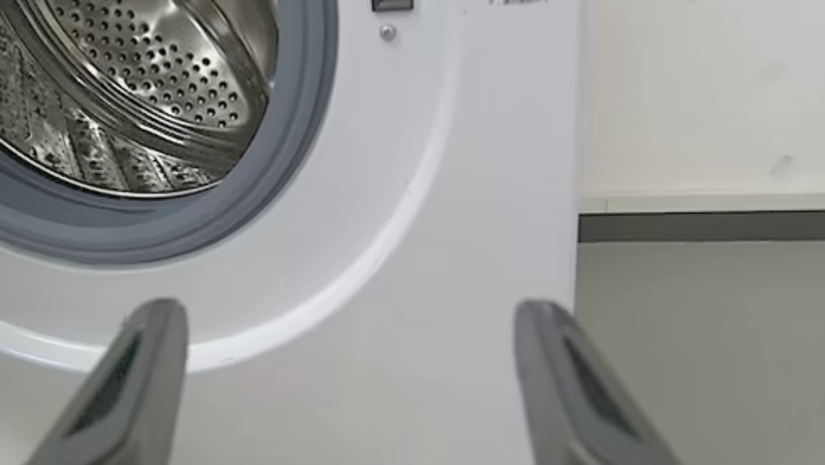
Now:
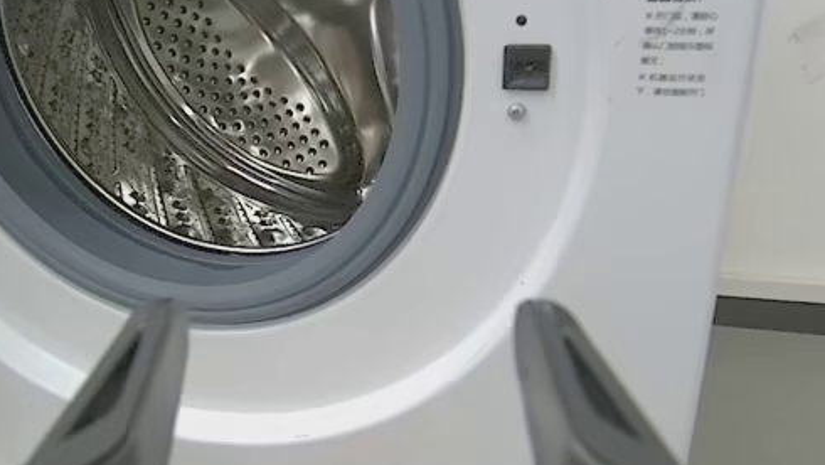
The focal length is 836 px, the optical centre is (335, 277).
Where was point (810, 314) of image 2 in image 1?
[705, 224]
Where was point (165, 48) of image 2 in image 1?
[68, 13]
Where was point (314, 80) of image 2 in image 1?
[217, 34]
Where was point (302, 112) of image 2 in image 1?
[208, 66]
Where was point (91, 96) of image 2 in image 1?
out of view
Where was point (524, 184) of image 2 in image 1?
[402, 100]
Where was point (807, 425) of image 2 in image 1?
[705, 324]
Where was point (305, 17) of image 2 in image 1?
out of view
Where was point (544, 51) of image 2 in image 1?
out of view
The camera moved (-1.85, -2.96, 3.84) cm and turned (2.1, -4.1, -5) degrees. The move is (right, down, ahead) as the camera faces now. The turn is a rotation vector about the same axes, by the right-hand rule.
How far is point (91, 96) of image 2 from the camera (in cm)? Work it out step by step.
Same point in image 1: out of view, so can't triangulate
Estimated depth ≈ 83.8 cm
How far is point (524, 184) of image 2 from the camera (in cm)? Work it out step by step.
Same point in image 1: (402, 100)
Lens distortion: small
Without the rotation = (402, 100) rotated by (-2.1, 4.1, 5) degrees = (476, 139)
Shift in x = 476 - 524 = -48 px
Pixels from centre = 476 - 335 = 141 px
Depth = (focal length × move right - pixels from centre × move ahead) / shift = (836 × (-1.85) - 141 × 3.84) / (-48) = (-1546.6 - 541.44) / (-48) = -2088.04 / (-48) = 43.5 cm
